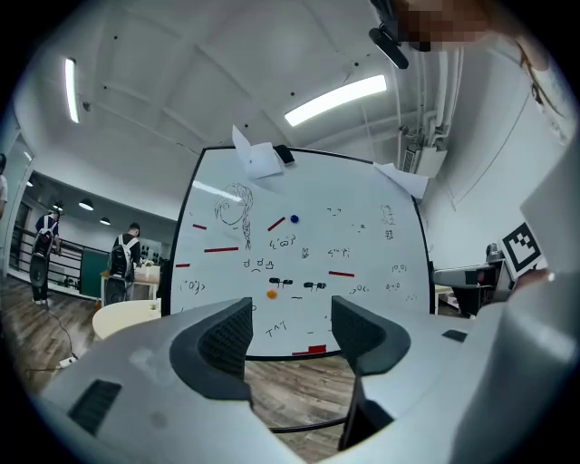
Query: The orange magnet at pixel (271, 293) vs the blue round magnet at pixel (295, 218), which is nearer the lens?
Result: Closer: the orange magnet
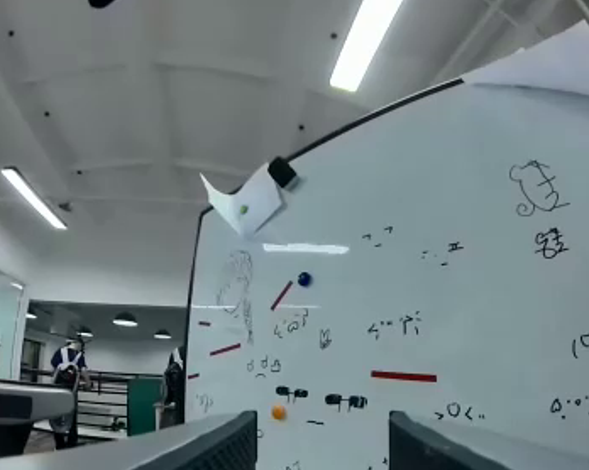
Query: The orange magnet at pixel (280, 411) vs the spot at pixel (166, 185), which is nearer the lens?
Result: Closer: the orange magnet at pixel (280, 411)
